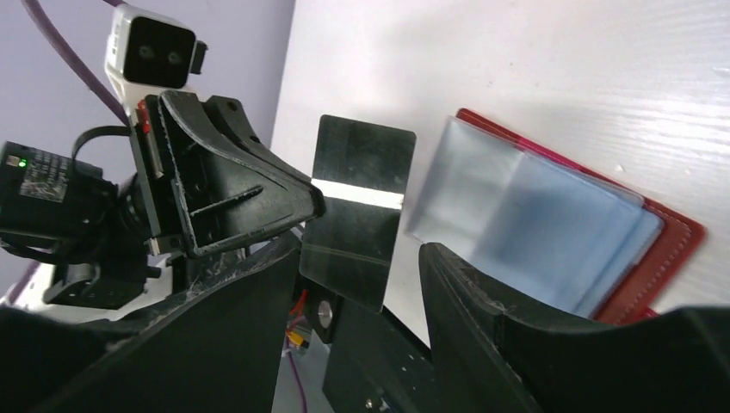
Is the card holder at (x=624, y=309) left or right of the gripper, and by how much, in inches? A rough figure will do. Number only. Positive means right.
5

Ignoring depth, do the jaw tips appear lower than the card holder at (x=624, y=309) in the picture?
no

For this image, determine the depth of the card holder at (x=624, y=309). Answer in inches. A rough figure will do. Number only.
7

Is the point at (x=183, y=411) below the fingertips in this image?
yes

